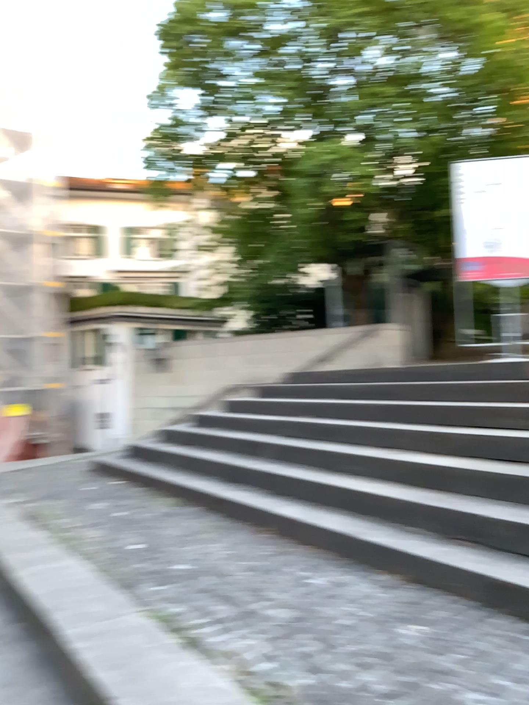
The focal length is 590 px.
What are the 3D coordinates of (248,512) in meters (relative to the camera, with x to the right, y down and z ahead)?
(-0.11, 1.18, 4.16)

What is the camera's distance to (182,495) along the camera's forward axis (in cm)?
486

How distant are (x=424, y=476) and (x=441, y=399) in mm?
1306

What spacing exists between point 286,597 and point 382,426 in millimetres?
2388

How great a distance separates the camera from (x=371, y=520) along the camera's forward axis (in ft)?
11.1

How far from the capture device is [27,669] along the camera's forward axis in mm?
2338

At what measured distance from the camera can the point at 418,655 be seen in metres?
2.01

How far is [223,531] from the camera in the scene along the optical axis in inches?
146

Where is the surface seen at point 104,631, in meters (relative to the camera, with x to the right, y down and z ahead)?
(-0.63, 1.13, 2.34)

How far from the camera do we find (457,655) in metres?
2.00

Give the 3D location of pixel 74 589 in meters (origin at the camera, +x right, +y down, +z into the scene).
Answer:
(-0.92, 1.19, 2.88)

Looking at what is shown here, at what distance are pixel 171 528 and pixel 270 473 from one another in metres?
1.10

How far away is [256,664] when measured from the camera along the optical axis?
2.01 meters

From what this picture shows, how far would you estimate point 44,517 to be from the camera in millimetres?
4332

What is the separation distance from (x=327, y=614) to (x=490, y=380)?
296 centimetres

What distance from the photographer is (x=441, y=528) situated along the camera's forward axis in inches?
120
